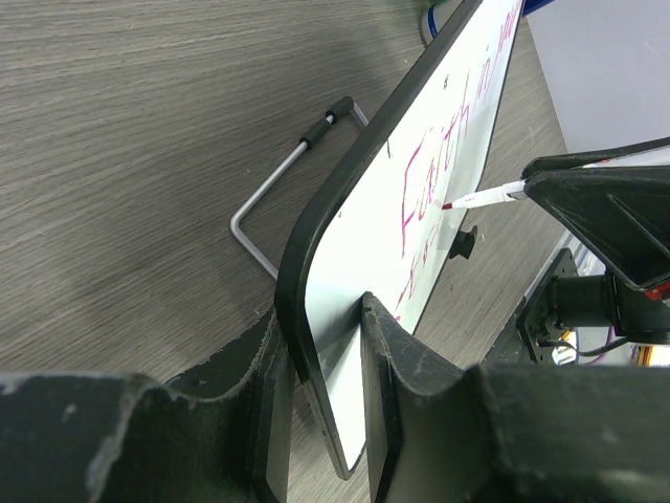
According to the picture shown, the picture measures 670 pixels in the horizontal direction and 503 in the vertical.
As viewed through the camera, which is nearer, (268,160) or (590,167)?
(590,167)

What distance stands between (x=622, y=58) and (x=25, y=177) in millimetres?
730

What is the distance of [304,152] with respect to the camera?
283 millimetres

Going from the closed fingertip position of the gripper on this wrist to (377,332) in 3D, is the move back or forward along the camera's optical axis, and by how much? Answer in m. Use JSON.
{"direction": "back", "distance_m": 0.045}

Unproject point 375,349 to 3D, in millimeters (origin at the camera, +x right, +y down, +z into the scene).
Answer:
(9, 22, 93)

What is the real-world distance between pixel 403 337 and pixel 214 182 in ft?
0.558

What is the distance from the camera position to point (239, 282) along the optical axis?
23.6 centimetres

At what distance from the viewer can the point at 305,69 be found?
0.967 ft

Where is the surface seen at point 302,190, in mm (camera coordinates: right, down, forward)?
(-23, -43, 278)

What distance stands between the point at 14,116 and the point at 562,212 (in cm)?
26.2

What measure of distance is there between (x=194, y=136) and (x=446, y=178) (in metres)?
0.143

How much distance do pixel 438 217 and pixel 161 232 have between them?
15.4 centimetres

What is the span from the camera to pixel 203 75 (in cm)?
23.9

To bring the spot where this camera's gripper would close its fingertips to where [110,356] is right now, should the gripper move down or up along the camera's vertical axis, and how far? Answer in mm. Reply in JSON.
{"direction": "down", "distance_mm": 29}

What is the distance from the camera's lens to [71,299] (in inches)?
7.08

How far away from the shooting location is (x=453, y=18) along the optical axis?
156 millimetres

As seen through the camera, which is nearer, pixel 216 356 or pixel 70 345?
pixel 216 356

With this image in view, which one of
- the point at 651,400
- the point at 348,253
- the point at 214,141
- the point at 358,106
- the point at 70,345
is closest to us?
the point at 651,400

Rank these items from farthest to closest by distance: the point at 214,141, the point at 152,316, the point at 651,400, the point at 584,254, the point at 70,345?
the point at 584,254 > the point at 214,141 > the point at 152,316 > the point at 70,345 > the point at 651,400

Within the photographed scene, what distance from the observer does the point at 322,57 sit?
30.9cm

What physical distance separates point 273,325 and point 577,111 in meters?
0.716

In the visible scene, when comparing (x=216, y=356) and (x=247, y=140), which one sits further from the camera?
(x=247, y=140)

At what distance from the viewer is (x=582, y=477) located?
0.097 ft

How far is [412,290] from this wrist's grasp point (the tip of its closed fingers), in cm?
10.6

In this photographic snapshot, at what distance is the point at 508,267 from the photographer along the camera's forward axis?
1.531ft

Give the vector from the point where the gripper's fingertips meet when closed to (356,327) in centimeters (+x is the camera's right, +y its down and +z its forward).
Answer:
(1.1, 0.9, 0.1)

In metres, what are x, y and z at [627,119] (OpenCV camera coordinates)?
(0.441, -0.202, 0.614)
